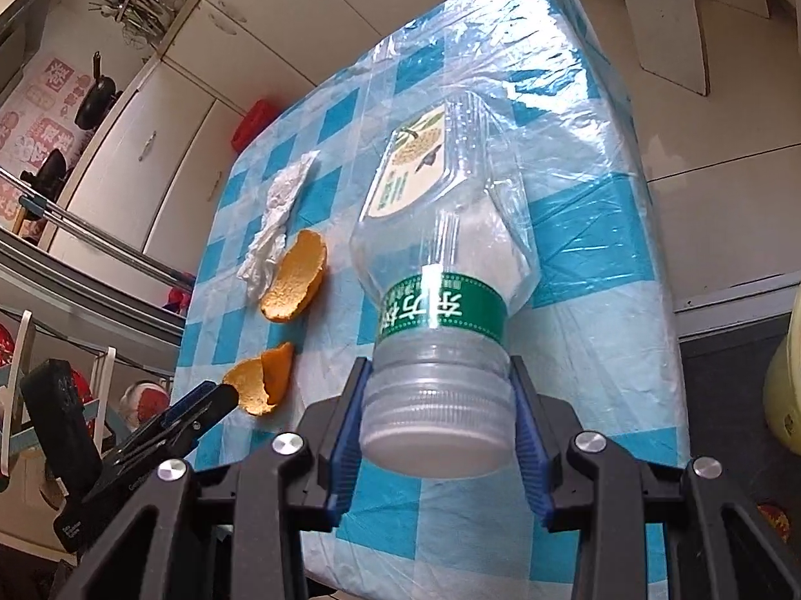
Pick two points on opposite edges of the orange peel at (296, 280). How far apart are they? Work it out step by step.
Physical size ≈ 7.0 cm
Edges: (275, 322), (320, 235)
Apparent size = √((320 − 275)² + (322 − 235)²) = 98 px
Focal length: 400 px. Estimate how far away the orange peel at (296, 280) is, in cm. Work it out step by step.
Depth = focal length × physical size / apparent size = 400 × 7.0 / 98 = 28.6 cm
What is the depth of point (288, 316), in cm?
25.7
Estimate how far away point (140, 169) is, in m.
1.10
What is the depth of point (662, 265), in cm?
14.6
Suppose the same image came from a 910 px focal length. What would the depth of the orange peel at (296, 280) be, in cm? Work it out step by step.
Depth = focal length × physical size / apparent size = 910 × 7.0 / 98 = 65.0 cm
